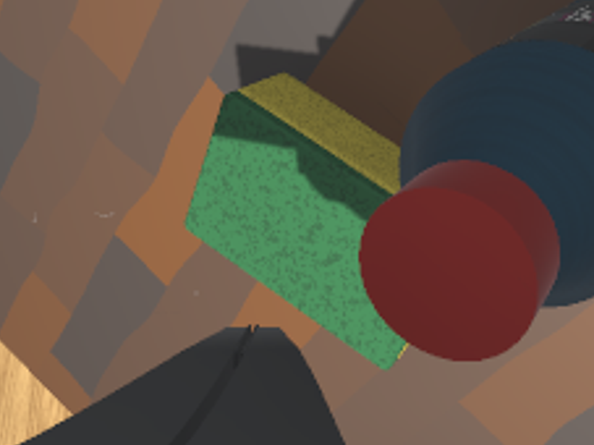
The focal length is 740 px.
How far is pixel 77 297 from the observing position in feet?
1.311

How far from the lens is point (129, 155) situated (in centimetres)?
33.8

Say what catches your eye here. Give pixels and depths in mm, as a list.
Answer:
- bottle [532, 176]: 116 mm
- sponge [299, 205]: 251 mm

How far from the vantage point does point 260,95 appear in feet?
0.837

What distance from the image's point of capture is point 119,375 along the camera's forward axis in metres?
0.408

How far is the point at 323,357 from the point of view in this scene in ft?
1.059
